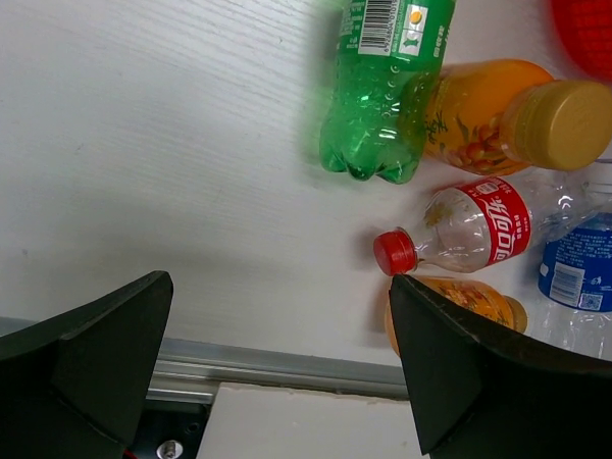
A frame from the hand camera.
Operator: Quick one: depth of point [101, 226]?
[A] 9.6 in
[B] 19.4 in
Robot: [A]
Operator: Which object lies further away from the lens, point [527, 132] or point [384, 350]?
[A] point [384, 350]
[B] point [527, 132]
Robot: [A]
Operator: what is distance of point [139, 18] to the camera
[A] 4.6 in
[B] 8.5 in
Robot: [B]
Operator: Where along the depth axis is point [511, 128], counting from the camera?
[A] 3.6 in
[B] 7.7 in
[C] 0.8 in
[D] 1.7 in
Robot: [B]
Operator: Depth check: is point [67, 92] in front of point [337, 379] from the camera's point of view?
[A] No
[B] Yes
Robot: [B]
